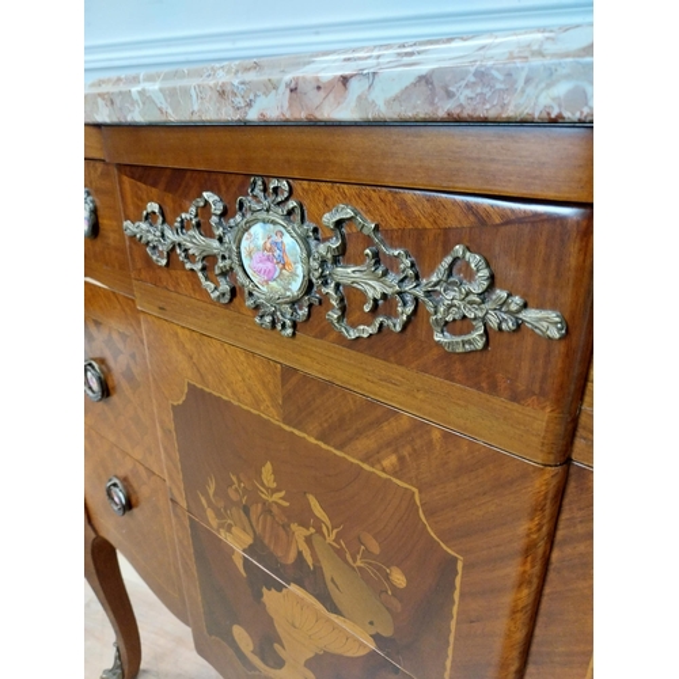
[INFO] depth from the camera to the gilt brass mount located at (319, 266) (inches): 28
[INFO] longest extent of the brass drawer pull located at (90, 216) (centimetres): 5
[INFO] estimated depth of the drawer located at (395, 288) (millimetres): 661
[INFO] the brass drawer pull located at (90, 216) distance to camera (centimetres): 96
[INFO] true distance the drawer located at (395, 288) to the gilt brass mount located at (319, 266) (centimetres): 7
